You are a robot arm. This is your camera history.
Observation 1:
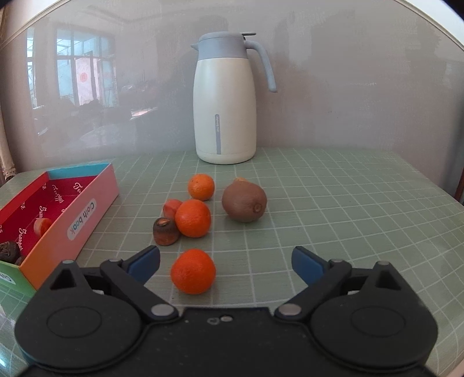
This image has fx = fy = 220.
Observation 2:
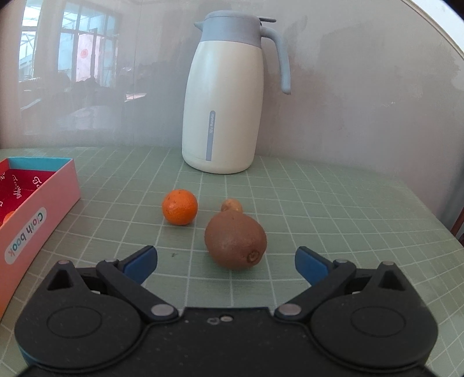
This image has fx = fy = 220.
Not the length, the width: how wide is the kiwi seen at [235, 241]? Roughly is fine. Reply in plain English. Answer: A grasp on the kiwi seen at [235, 241] requires a jaw opening of about 0.06 m.
